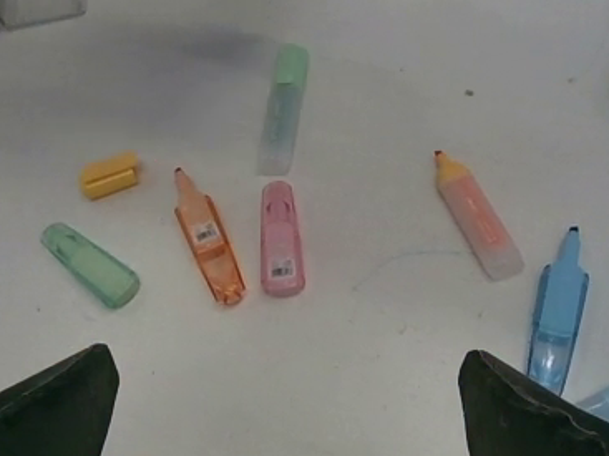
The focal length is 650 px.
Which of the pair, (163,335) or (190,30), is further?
(190,30)

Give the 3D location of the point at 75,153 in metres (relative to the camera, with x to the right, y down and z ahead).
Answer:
(-0.172, -0.055, 0.498)

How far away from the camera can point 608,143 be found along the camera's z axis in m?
0.440

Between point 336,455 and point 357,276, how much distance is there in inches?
4.47

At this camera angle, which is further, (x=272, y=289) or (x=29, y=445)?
(x=272, y=289)

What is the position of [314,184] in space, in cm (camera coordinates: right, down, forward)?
(0.7, -2.9, 45.2)

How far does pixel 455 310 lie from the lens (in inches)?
15.19

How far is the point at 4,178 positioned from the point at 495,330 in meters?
0.369

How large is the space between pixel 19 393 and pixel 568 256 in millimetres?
348

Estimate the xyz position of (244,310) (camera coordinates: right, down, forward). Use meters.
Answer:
(-0.037, 0.052, 0.404)

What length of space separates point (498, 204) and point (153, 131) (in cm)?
25.8

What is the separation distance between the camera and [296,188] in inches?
17.80

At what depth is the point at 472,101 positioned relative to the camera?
1.563ft

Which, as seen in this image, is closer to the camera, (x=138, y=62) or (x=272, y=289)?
(x=272, y=289)

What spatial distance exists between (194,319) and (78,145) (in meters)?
0.185

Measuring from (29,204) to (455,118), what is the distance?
1.026ft

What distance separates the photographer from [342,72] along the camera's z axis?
0.509 m

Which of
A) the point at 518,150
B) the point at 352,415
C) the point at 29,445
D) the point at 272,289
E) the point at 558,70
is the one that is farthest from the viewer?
the point at 558,70

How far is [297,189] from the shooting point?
0.452 m

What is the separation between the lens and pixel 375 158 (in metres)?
0.458

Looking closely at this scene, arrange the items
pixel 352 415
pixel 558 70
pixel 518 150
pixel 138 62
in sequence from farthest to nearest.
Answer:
pixel 138 62, pixel 558 70, pixel 518 150, pixel 352 415

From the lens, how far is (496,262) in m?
0.391

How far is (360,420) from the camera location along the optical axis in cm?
35.5
